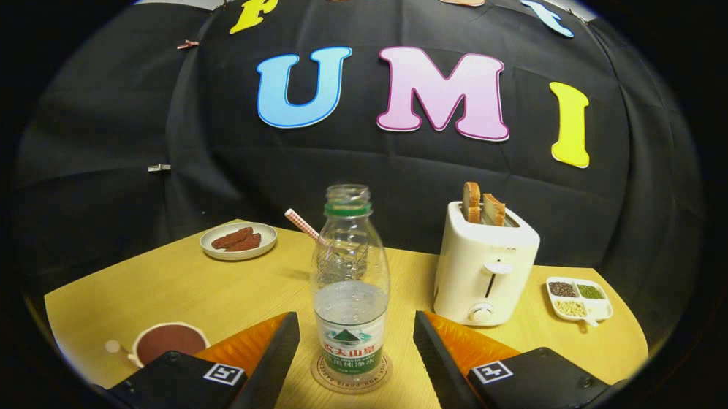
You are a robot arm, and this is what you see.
What's the depth of the red-and-white straw at column 302, row 225 in this frame?
a. 13 inches b. 52 inches c. 26 inches d. 7 inches
a. 13 inches
Of the white toaster at column 485, row 268 and the round coaster at column 351, row 387, which lies nearer to the camera?
a. the white toaster b. the round coaster
b. the round coaster
Say which is more distant from the camera: the wooden table at column 177, row 290 or the point at column 380, row 377.
a. the wooden table at column 177, row 290 b. the point at column 380, row 377
a. the wooden table at column 177, row 290
Estimate the distance from the camera to the point at column 289, row 304.
a. 13 inches b. 8 inches
a. 13 inches
Do you think the point at column 538, row 337 or the point at column 524, row 307 is closer to the camera?
a. the point at column 524, row 307 b. the point at column 538, row 337
b. the point at column 538, row 337
Which is nearest the camera out of the point at column 312, row 134 and the point at column 170, row 304?
a. the point at column 170, row 304 b. the point at column 312, row 134
a. the point at column 170, row 304
Please compute the straight-line distance between the wooden table at column 177, row 290 and the round coaster at column 351, row 387.
a. 58 inches b. 116 inches c. 14 inches d. 29 inches
c. 14 inches
how far the red-and-white straw at column 302, row 225 from the white toaster at column 485, row 268
a. 21 inches b. 45 inches c. 10 inches d. 5 inches
c. 10 inches
